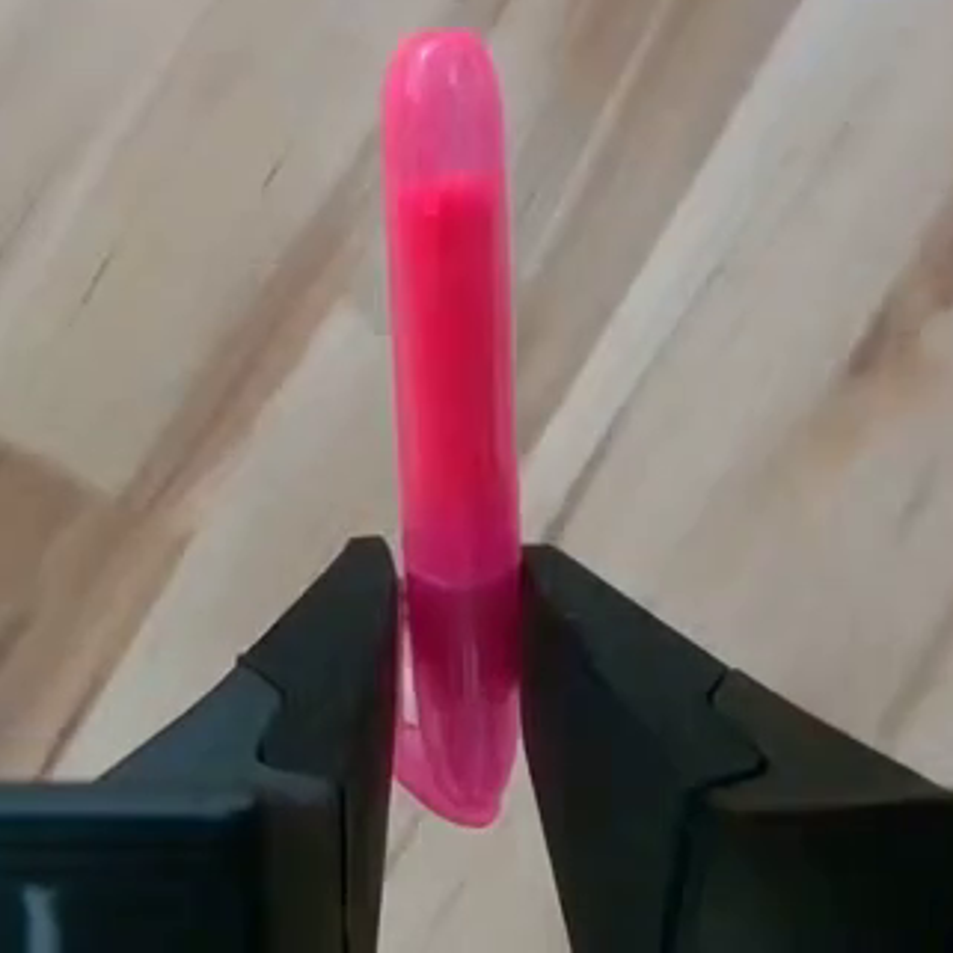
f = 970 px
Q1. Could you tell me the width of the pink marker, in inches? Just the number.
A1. 0.4

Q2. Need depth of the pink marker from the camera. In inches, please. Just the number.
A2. 3.1

